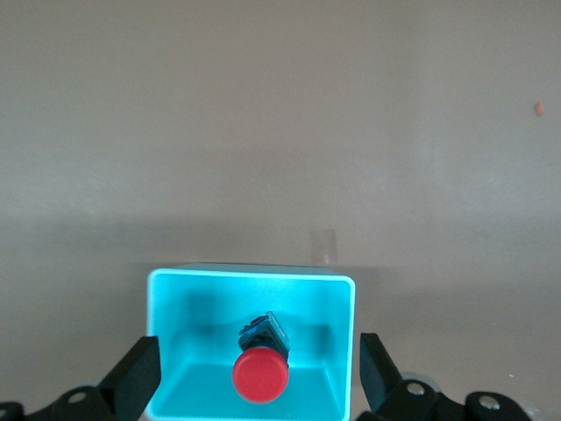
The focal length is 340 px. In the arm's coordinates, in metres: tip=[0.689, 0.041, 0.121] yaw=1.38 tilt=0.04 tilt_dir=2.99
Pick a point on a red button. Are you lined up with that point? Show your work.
Red button: pixel (259, 374)
Going straight down, the gripper lands at: (272, 275)
Offset right in the picture ≈ -0.007 m
Offset up in the picture ≈ -0.051 m
Picture right, in the arm's axes = (cos(yaw), sin(yaw)) = (cos(1.38), sin(1.38)) = (0.190, 0.982)
Picture up, in the arm's axes = (-sin(yaw), cos(yaw)) = (-0.982, 0.190)
Move = offset right * picture right + offset up * picture up = -0.007 * (0.190, 0.982) + (-0.051) * (-0.982, 0.190) = (0.049, -0.017) m
Goal = tip + move = (0.689, 0.041) + (0.049, -0.017) = (0.738, 0.024) m
Length of the move = sqrt(0.049^2 + (-0.017)^2) = 0.052 m
Lined up (within 0.02 m)? 0.052 >= 0.02, so no
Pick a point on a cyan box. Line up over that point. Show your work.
Cyan box: pixel (174, 324)
Going straight down, the gripper lands at: (272, 275)
Offset right in the picture ≈ -0.082 m
Offset up in the picture ≈ -0.033 m
Picture right, in the arm's axes = (cos(yaw), sin(yaw)) = (cos(1.38), sin(1.38)) = (0.190, 0.982)
Picture up, in the arm's axes = (-sin(yaw), cos(yaw)) = (-0.982, 0.190)
Move = offset right * picture right + offset up * picture up = -0.082 * (0.190, 0.982) + (-0.033) * (-0.982, 0.190) = (0.017, -0.087) m
Goal = tip + move = (0.689, 0.041) + (0.017, -0.087) = (0.706, -0.046) m
Length of the move = sqrt(0.017^2 + (-0.087)^2) = 0.089 m
Lined up already (within 0.02 m)? 0.089 >= 0.02, so no
